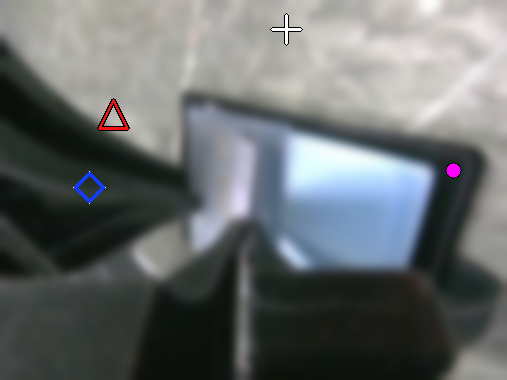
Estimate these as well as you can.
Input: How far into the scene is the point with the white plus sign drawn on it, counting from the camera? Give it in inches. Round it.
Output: 6 inches
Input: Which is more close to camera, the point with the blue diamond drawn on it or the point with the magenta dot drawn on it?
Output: The point with the magenta dot drawn on it
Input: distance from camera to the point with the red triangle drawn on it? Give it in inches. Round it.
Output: 10 inches
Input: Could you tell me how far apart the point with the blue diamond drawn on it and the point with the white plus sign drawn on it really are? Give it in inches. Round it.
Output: 4 inches
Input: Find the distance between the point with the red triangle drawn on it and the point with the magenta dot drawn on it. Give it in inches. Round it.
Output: 10 inches
